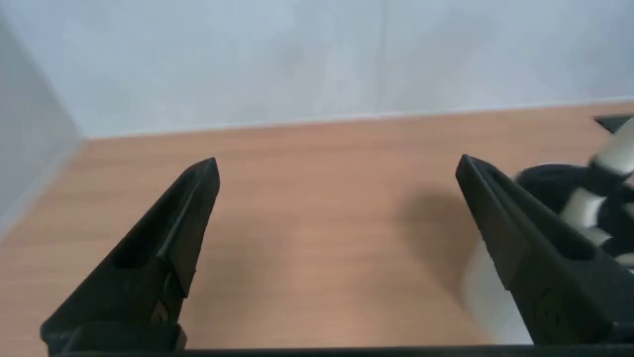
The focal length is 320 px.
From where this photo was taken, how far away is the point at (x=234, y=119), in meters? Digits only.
0.827
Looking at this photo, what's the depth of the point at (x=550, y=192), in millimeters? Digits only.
349
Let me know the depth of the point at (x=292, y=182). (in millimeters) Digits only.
666
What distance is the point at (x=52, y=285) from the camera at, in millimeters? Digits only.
513
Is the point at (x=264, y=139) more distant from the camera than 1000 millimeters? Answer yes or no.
No
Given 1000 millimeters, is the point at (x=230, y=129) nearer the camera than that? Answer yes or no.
Yes
